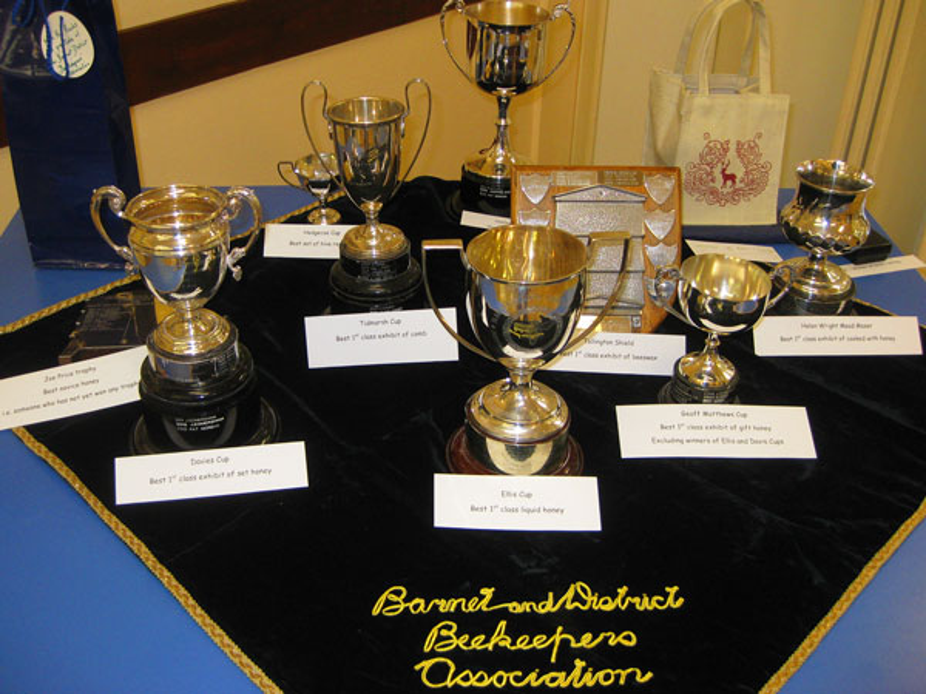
the engraved silver cup at (520, 343) distance to camera = 980 millimetres.
estimated depth of the silver bowl trophy at (189, 333) = 1040 millimetres.
front-most of the small silver cup at (369, 188), the black plastic base at (202, 412) = The black plastic base.
distance from camera to the spot at (420, 363) = 1192 millimetres.
the spot at (641, 449) camera distance = 1069 millimetres.
distance from the black plastic base at (202, 412) to the wooden trophy base at (480, 468) = 230 millimetres.
